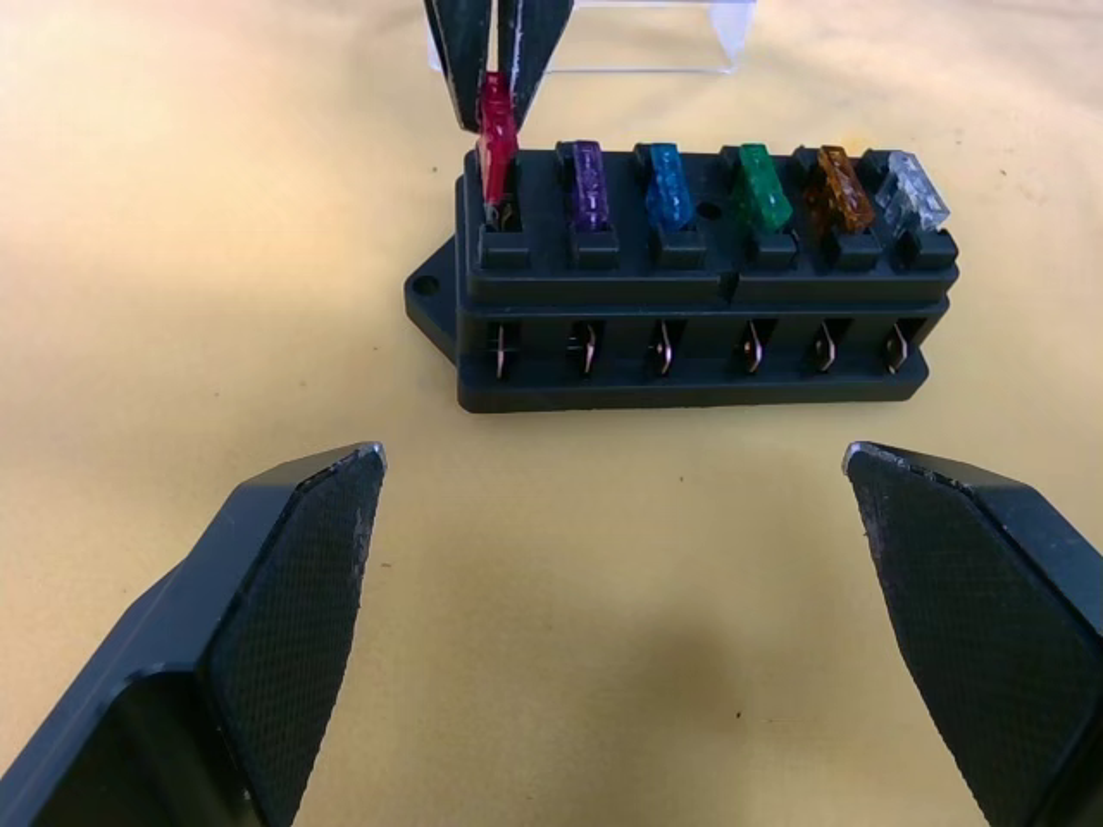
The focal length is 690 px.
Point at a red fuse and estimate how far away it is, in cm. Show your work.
Location: (495, 107)
Edge pixels: (498, 73), (498, 224)
Span in pixels = 224 − 73 = 151 px
Real span ≈ 2.7 cm
Depth = focal length × real span / span in pixels = 690 × 2.7 / 151 = 12.3 cm
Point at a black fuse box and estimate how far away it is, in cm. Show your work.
Location: (717, 310)
Edge pixels: (406, 281), (954, 266)
Span in pixels = √((954 − 406)² + (281 − 266)²) = 548 px
Real span ≈ 11.3 cm
Depth = focal length × real span / span in pixels = 690 × 11.3 / 548 = 14.2 cm
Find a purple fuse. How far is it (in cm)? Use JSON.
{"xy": [588, 193], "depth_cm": 13.0}
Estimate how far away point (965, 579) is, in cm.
7.5
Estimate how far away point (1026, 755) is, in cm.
6.5
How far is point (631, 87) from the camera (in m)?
0.208
